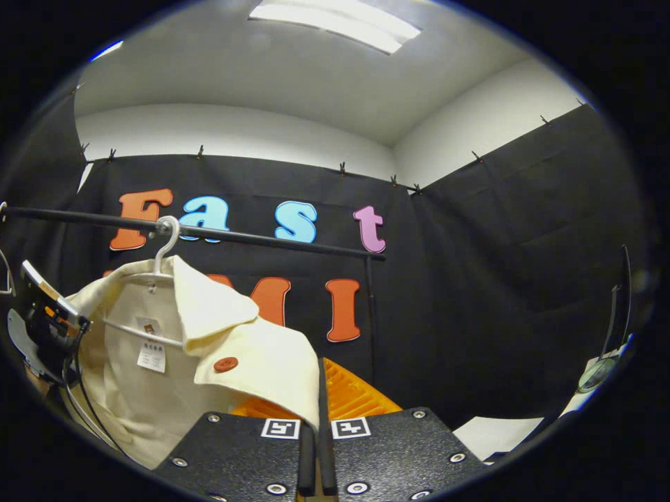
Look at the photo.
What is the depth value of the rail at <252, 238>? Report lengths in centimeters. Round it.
34 cm.

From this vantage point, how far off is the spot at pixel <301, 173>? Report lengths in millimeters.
It's 1155 mm away.

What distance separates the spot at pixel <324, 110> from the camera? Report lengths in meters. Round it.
The depth is 2.00 m.

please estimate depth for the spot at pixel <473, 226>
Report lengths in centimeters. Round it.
Somewhere near 112 cm.

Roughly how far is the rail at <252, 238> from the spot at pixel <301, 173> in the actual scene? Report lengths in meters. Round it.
Around 0.94 m, point to point.

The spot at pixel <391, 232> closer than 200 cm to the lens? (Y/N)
Y

